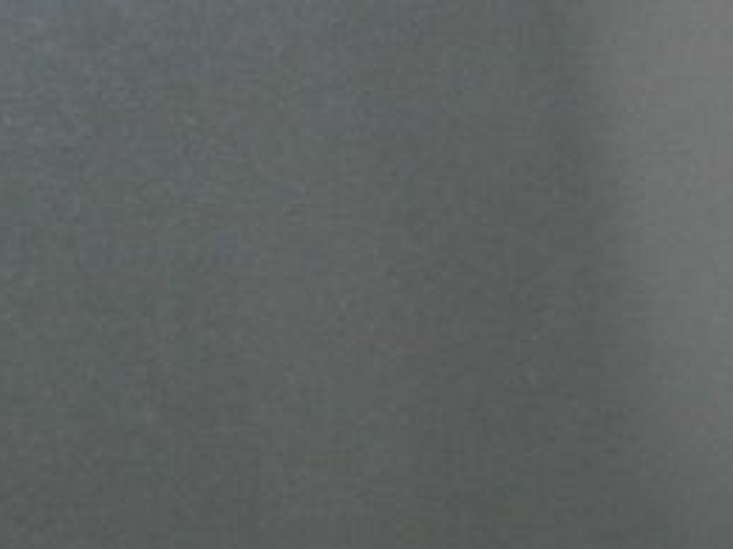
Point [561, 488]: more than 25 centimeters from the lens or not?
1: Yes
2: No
2
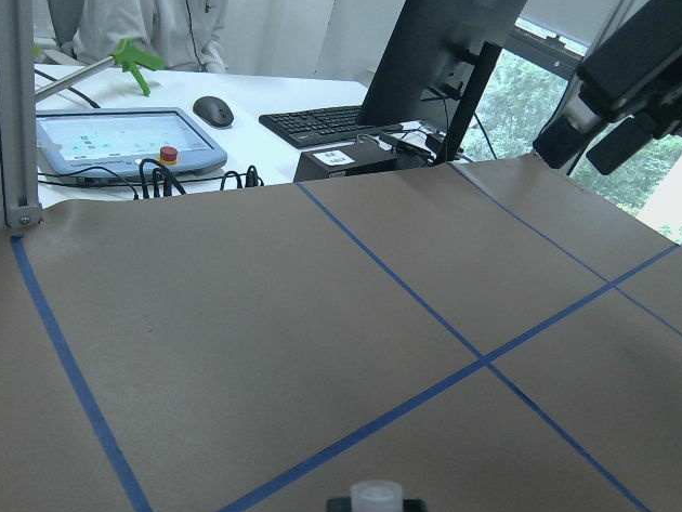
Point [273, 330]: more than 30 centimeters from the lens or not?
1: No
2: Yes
2
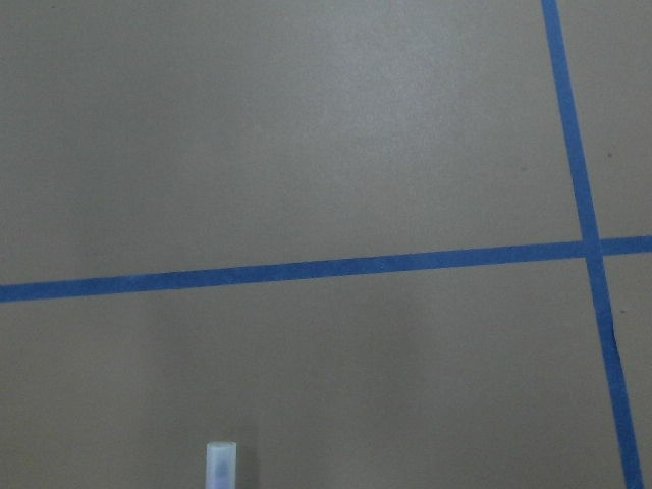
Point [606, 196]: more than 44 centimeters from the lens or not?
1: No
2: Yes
1
